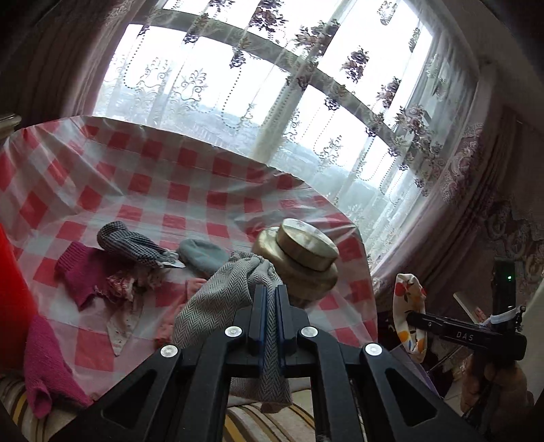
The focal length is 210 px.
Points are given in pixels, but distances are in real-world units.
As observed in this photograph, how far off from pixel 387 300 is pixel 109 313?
1.691m

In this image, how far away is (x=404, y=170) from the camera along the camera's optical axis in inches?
37.23

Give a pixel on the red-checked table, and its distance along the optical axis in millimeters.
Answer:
(190,184), 557 millimeters

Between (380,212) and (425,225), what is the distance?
0.298 m

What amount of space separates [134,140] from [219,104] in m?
0.287

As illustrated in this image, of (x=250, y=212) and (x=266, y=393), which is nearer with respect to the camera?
(x=266, y=393)

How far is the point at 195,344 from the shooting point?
3.95 inches

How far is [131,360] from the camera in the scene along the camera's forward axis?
0.183m

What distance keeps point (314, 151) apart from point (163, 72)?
647 mm

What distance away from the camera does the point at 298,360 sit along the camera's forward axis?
0.216 ft

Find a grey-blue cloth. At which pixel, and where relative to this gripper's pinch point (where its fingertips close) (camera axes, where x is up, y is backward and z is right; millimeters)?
(204,255), offset (-4, -250, -119)

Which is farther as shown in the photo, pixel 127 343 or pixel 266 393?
pixel 127 343

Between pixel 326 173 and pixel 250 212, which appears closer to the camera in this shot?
pixel 250 212

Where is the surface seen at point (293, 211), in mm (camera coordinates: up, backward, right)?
(68, -614, 75)

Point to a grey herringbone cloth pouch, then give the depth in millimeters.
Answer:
(218,299), 111 millimeters

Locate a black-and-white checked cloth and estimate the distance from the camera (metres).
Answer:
(126, 241), 0.246 metres

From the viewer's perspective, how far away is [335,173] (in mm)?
876

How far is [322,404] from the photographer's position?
4.2 centimetres

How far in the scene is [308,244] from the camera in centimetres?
27.2

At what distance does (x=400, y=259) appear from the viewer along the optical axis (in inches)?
41.91

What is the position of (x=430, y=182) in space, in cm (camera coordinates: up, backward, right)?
(33.7, -101.0, 103.7)

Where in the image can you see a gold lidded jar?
(303,258)
